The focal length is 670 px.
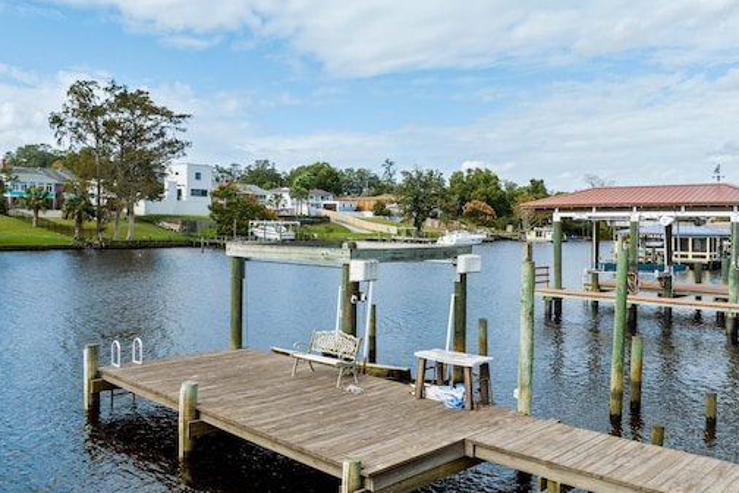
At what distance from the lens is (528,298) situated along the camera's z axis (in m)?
12.9

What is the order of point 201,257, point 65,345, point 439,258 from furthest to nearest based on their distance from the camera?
point 201,257 > point 65,345 > point 439,258

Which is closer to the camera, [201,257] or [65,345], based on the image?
[65,345]

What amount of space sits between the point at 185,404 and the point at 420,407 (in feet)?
14.9

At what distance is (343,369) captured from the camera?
14.8 metres

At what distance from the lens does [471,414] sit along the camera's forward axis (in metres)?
12.3

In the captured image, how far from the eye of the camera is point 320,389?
14269 mm

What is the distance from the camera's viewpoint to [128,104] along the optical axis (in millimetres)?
79821

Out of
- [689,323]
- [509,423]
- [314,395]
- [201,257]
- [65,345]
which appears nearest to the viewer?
[509,423]

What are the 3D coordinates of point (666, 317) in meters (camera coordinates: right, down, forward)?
(13.98, 3.36, 31.33)

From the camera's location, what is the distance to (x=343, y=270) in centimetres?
1597

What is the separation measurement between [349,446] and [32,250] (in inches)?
2630

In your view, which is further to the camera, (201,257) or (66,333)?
(201,257)

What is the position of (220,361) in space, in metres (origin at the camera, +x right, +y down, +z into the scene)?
(-3.83, 2.97, 17.20)

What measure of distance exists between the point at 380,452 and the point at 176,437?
6377 mm

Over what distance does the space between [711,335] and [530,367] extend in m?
18.5

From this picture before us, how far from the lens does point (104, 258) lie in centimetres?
6206

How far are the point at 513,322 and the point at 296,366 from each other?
57.1 ft

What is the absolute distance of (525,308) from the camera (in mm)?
12816

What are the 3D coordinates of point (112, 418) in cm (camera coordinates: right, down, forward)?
(-620, 416, 1609)

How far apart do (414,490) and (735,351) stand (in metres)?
18.3

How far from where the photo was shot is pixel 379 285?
156 ft

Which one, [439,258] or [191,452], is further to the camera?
[439,258]
